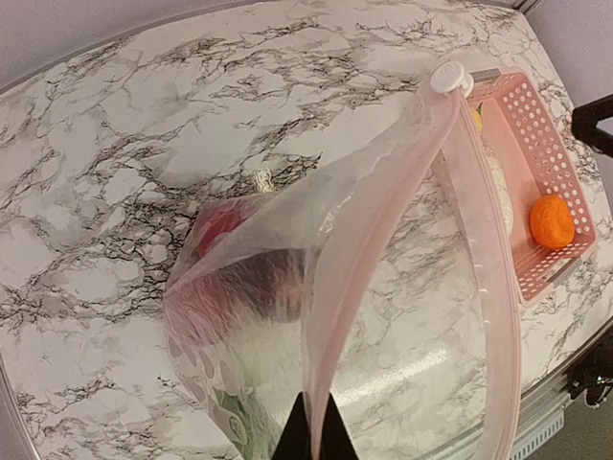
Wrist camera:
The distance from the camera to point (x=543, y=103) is 36.8 centimeters.
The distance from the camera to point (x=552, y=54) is 51.2 centimeters.
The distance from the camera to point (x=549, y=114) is 36.7 centimeters.
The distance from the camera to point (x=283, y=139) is 38.3 centimeters.
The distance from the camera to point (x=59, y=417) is 29.0 centimeters.
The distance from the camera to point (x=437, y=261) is 39.4 centimeters.
